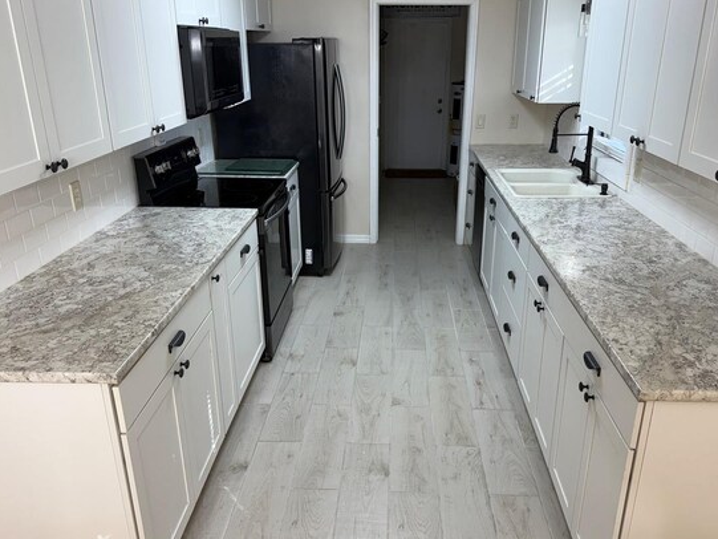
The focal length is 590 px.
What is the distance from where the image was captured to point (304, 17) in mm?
4817

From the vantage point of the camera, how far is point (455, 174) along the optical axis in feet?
25.3

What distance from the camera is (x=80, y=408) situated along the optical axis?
1596mm

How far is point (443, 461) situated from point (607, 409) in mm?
1081

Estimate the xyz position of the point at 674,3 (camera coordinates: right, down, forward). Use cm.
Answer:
(113, -95, 207)

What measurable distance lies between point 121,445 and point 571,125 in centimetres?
395

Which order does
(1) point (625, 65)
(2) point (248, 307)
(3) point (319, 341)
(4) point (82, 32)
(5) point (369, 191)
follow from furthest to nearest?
1. (5) point (369, 191)
2. (3) point (319, 341)
3. (2) point (248, 307)
4. (1) point (625, 65)
5. (4) point (82, 32)

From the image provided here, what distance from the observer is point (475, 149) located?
4.77 meters

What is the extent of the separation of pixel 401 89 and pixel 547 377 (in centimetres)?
608

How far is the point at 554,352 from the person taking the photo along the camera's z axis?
229 cm

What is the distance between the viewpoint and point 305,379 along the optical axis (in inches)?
128

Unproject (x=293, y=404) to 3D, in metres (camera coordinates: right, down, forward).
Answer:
(-0.33, 0.70, 3.03)

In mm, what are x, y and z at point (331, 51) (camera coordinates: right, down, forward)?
(-205, -1618, 4364)

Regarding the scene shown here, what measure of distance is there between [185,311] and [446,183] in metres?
5.90

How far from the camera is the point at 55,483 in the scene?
1.69 metres

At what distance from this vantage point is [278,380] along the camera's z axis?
324 cm

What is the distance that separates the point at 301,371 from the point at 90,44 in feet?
6.39

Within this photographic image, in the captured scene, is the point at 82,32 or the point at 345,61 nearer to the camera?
the point at 82,32

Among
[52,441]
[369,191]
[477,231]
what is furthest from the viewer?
[369,191]

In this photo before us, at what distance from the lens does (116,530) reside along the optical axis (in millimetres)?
1739

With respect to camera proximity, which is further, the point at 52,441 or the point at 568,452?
the point at 568,452

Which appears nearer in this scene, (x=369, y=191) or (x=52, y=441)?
(x=52, y=441)

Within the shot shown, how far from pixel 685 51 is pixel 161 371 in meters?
2.05
